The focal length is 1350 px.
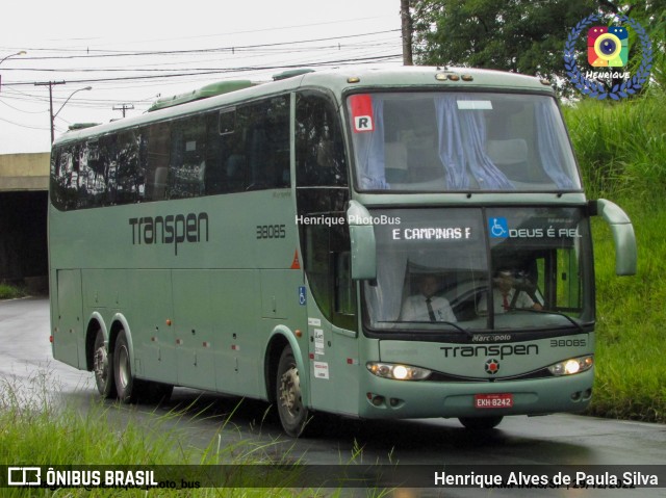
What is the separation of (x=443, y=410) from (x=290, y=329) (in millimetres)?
2331

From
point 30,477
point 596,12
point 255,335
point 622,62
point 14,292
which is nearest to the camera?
point 30,477

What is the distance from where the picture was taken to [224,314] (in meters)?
15.6

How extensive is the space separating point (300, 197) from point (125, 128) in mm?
5966

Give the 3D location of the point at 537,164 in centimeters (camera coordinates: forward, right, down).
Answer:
(1295, 196, -81)

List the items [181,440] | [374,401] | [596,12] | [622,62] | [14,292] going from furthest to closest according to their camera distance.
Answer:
[14,292] → [596,12] → [622,62] → [374,401] → [181,440]

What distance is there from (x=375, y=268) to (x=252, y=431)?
371cm

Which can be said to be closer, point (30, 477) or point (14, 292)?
point (30, 477)

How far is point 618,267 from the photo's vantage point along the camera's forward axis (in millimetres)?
12453

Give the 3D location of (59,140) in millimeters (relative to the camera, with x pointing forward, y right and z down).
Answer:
(21766, -4406, -1746)

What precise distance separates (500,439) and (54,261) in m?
10.1

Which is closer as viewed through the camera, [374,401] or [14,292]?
[374,401]

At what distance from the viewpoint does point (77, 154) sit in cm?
2067

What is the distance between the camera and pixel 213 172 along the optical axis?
15.6 meters

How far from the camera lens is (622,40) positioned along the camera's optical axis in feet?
94.9

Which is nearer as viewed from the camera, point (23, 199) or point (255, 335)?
point (255, 335)

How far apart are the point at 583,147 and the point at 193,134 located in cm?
1040

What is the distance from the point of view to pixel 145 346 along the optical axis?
714 inches

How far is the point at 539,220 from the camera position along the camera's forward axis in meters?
12.6

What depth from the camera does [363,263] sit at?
38.0 feet

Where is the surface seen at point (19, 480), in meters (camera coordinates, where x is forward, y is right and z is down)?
(8.16, -1.90, 1.40)

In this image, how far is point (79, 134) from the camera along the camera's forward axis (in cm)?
2075

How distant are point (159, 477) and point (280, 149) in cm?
624
